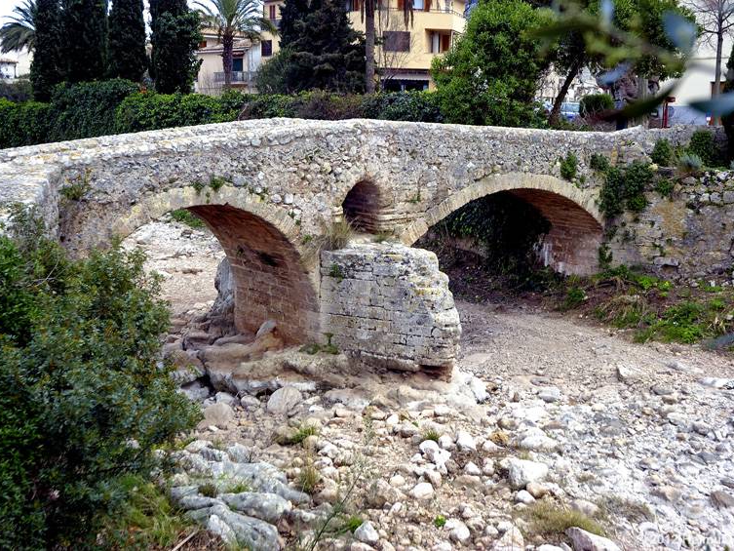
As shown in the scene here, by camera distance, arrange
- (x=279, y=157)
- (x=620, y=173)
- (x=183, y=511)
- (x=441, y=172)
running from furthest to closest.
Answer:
(x=620, y=173), (x=441, y=172), (x=279, y=157), (x=183, y=511)

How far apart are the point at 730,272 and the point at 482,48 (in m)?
7.24

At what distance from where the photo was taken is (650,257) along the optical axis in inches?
603

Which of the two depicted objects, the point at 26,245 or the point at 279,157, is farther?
the point at 279,157

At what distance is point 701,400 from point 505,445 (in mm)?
3398

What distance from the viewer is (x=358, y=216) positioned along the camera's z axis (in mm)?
12024

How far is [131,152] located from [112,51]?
67.3ft

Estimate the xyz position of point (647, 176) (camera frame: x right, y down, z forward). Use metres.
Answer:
(5.60, -1.98, 15.17)

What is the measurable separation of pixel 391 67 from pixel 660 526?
91.3 feet

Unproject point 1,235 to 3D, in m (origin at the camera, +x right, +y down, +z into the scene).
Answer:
(-2.89, -0.32, 6.03)

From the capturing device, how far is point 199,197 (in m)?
9.64

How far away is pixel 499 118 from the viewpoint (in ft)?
57.2

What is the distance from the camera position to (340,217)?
1128 centimetres

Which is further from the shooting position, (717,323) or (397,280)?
(717,323)

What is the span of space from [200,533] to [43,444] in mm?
1678

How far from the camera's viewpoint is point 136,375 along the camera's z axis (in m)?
5.93

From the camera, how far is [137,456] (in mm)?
5375

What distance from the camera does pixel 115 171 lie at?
8888 mm

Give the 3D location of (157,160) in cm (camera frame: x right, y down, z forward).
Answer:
(-253, -139, 922)

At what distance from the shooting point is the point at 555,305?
50.5 feet

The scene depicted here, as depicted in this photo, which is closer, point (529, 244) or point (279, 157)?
point (279, 157)

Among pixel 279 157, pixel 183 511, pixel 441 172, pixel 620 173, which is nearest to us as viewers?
pixel 183 511

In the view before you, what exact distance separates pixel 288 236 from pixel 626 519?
18.7ft
